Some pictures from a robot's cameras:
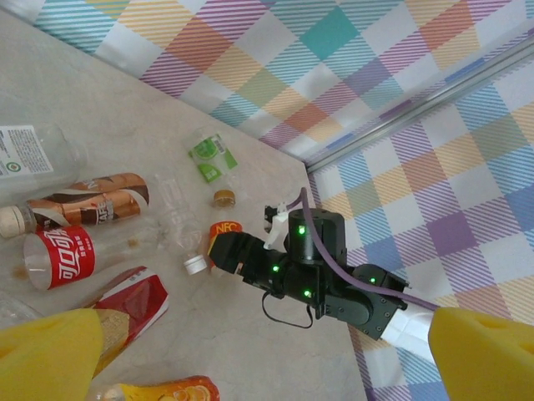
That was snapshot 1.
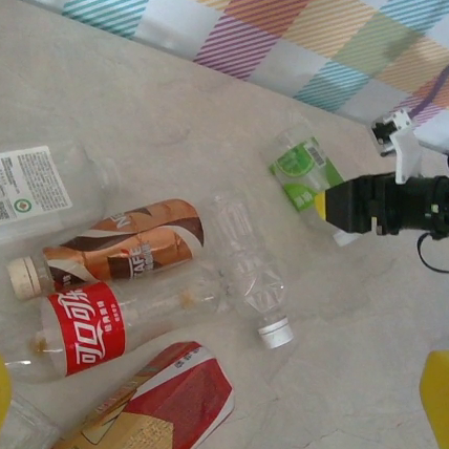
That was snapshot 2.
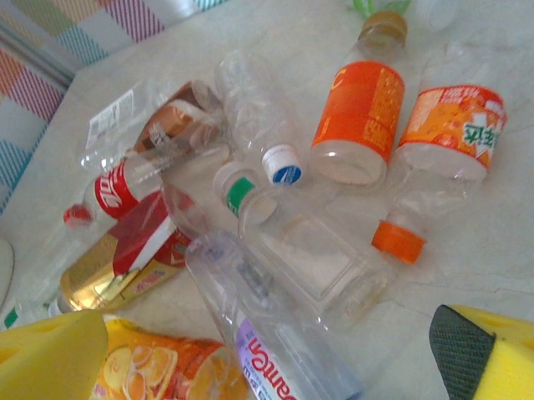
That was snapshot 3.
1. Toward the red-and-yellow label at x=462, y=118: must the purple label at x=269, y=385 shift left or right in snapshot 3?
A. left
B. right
B
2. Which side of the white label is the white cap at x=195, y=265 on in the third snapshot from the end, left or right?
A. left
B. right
B
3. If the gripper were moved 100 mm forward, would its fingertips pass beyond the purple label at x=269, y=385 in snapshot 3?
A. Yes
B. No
A
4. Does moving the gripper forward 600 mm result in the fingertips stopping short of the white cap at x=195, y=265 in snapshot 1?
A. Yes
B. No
B
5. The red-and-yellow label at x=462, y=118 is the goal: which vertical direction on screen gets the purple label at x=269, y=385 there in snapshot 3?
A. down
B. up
B
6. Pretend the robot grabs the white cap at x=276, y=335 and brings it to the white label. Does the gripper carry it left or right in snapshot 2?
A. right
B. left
B
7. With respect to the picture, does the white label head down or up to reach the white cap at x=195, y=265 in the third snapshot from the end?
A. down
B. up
A
